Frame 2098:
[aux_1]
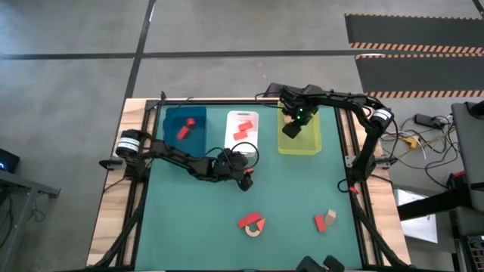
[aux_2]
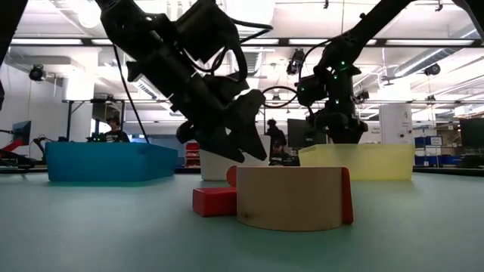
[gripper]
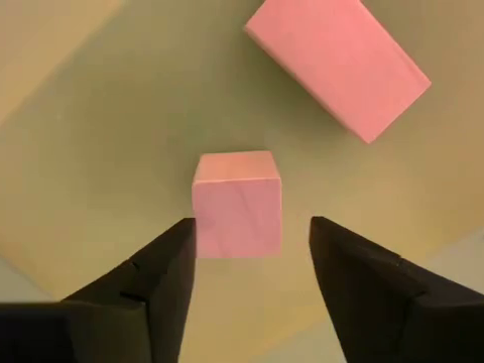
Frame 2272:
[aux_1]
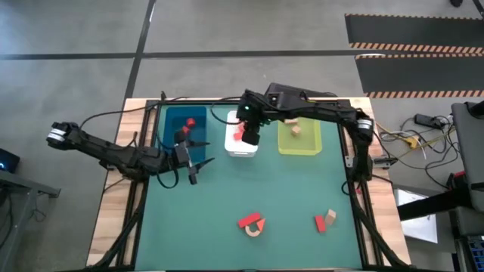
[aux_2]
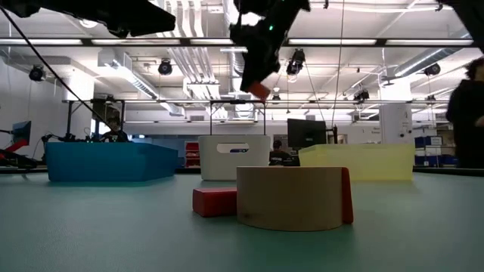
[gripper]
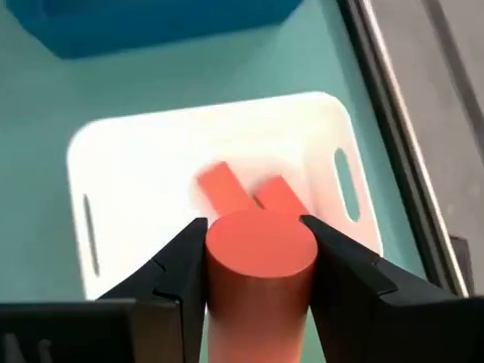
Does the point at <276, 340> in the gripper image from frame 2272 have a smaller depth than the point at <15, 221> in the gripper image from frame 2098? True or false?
True

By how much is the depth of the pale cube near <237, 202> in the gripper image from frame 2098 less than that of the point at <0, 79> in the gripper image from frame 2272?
6.5 in

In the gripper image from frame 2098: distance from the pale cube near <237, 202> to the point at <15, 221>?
4.4 in

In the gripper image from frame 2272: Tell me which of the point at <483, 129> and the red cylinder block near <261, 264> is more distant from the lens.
The point at <483, 129>

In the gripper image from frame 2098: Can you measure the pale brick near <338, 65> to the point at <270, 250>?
2.6 in

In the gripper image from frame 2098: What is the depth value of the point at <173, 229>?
3.7 in

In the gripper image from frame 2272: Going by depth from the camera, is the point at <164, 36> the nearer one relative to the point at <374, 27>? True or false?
True

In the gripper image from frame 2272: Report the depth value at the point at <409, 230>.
13.0 in

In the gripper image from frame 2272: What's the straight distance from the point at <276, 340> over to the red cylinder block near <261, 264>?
0.9 in

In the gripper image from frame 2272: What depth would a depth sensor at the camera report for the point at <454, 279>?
12.2 in

